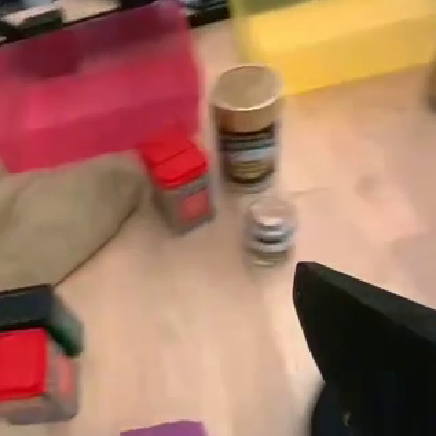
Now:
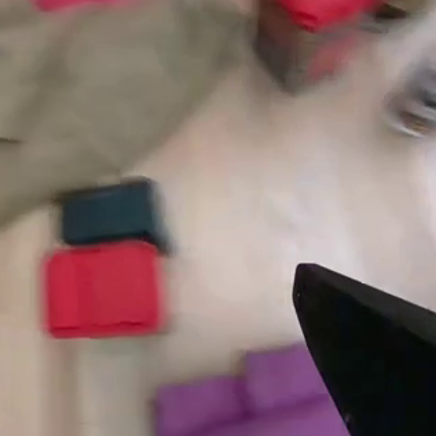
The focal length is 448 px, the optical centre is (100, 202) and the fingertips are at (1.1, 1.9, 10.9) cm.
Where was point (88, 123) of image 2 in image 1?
[27, 250]
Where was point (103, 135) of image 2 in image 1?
[38, 260]
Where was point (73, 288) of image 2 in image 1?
out of view
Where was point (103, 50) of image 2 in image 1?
[43, 199]
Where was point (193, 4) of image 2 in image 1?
[104, 170]
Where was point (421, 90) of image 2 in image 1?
[251, 230]
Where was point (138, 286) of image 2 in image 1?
[32, 361]
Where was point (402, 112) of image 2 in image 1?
[249, 247]
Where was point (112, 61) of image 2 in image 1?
[47, 207]
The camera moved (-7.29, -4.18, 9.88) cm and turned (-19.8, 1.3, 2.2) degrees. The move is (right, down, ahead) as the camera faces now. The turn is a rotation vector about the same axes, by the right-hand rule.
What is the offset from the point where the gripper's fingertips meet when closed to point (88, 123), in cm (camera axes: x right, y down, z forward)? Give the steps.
In image 1: (27, 250)
Lens distortion: small
Corrected for the turn = (27, 250) rotated by (19.8, -1.3, -2.2) degrees = (14, 96)
Disparity in x = 14 - 88 = -74 px
Pixels from centre = 14 - 100 = -86 px
Depth = (focal length * move right - pixels from centre * move ahead) / disparity = (448 * (-7.29) - (-86) * 9.88) / (-74) = (-3265.92 - (-849.68)) / (-74) = -2416.24 / (-74) = 32.7 cm
Right of the camera = (x - centre x) * depth / focal length = (88 - 100) * 32.7 / 448 = -0.9 cm
Down from the camera = (y - centre y) * depth / focal length = (123 - 202) * 32.7 / 448 = -5.8 cm
Offset = (right, down, depth) - fingertips = (-0.9, -5.8, 32.7) - (1.1, 1.9, 10.9) = (-2.0, -7.7, 21.8) cm
Would closing now pinch that exact spot? no
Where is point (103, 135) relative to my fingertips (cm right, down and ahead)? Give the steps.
In image 1: (38, 260)
Lens distortion: small
Corrected for the turn = (38, 260) rotated by (19.8, -1.3, -2.2) degrees = (26, 106)
Disparity in x = 26 - 103 = -77 px
Pixels from centre = 26 - 100 = -74 px
Depth = (focal length * move right - pixels from centre * move ahead) / disparity = (448 * (-7.29) - (-74) * 9.88) / (-77) = (-3265.92 - (-731.12)) / (-77) = -2534.8 / (-77) = 32.9 cm
Right of the camera = (x - centre x) * depth / focal length = (103 - 100) * 32.9 / 448 = 0.2 cm
Down from the camera = (y - centre y) * depth / focal length = (135 - 202) * 32.9 / 448 = -4.9 cm
Offset = (right, down, depth) - fingertips = (0.2, -4.9, 32.9) - (1.1, 1.9, 10.9) = (-0.9, -6.8, 22.0) cm
Would closing now pinch that exact spot? no
